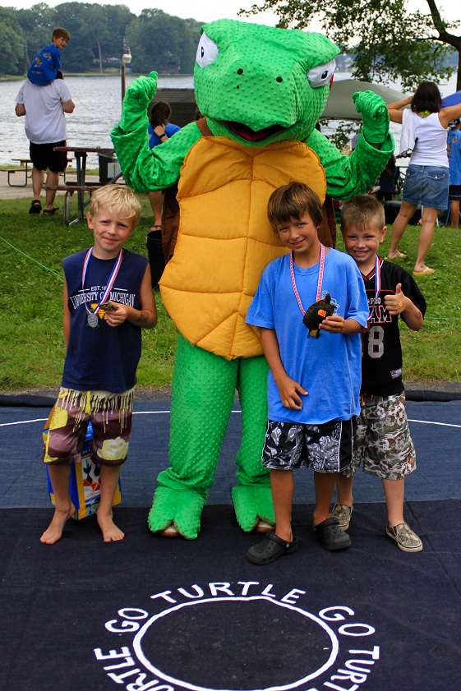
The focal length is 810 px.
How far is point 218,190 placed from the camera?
2721 mm

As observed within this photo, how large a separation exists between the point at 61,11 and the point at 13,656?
7710 centimetres

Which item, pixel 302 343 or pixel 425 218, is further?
pixel 425 218

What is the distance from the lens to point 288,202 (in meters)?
2.50

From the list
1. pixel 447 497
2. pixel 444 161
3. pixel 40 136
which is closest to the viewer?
pixel 447 497

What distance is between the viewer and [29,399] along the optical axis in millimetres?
4258

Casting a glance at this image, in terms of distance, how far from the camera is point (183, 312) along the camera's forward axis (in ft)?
9.11

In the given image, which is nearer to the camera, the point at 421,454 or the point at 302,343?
the point at 302,343

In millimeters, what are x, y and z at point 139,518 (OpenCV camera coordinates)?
(-339, 641, 2994)

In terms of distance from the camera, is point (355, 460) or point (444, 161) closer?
point (355, 460)

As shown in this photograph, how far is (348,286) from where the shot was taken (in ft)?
8.48

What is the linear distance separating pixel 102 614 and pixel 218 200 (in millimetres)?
1368

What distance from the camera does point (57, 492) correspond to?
281 cm

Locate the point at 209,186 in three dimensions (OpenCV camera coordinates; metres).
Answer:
(-0.07, -0.54, 2.72)

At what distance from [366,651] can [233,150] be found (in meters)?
1.60

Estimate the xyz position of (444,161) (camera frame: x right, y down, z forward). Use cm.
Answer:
(166, -143, 627)

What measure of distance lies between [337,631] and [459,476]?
134cm

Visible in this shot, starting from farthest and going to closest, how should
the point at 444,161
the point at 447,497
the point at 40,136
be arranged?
the point at 40,136, the point at 444,161, the point at 447,497

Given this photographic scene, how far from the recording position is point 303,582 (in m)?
2.56

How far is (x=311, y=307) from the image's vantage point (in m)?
2.48

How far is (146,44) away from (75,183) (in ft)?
184

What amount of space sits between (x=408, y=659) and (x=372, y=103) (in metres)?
1.73

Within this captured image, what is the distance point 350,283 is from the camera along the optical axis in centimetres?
258
